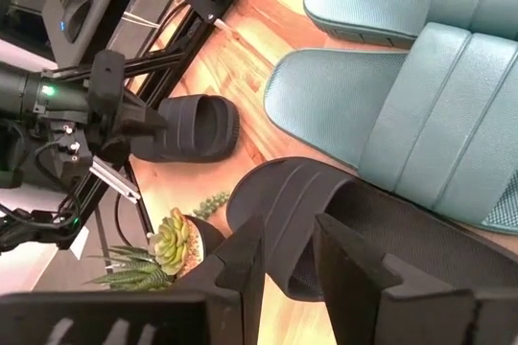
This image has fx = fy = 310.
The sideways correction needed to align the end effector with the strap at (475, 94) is 3.9 inches right.
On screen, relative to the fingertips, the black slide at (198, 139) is higher.
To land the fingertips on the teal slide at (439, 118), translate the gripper 3.4 inches right, 1.0 inches up and 2.8 inches forward.
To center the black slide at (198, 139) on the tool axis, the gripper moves 3.9 inches left and 1.9 inches down.
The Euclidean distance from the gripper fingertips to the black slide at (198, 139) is 13.0 inches.
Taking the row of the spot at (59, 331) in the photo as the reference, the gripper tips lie above it.
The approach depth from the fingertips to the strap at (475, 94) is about 2.7 inches.
